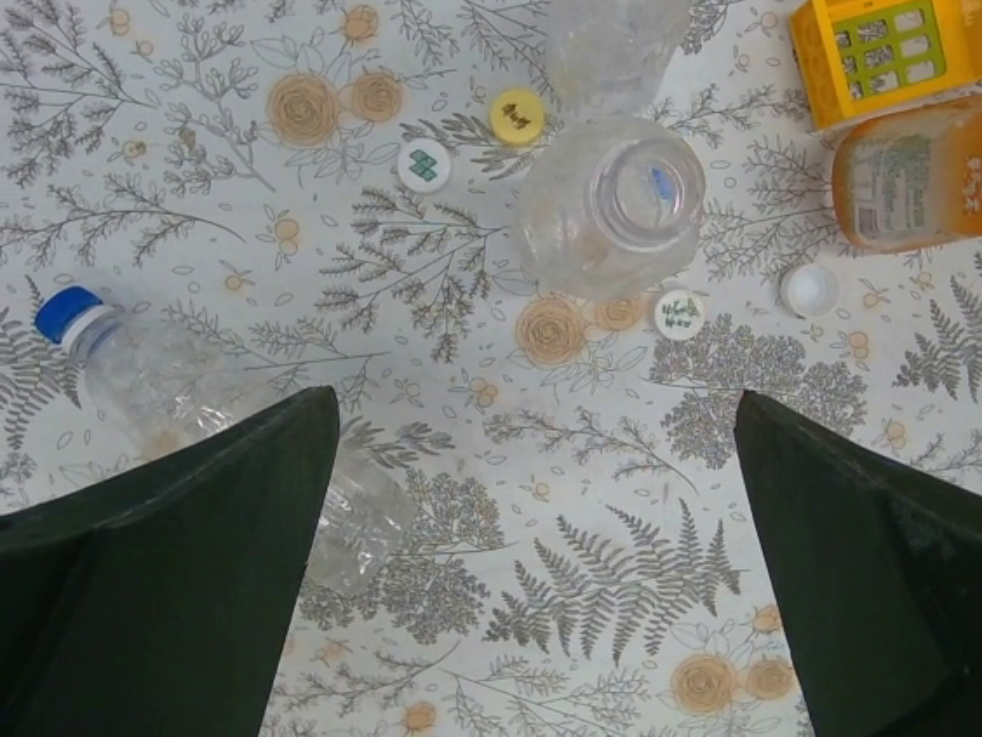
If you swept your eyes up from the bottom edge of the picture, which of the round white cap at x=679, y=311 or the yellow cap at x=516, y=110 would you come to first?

The round white cap.

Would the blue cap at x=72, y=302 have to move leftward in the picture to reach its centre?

No.

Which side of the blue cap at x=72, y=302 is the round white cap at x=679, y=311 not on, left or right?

Left.

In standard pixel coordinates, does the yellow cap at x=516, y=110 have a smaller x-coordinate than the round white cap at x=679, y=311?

Yes.

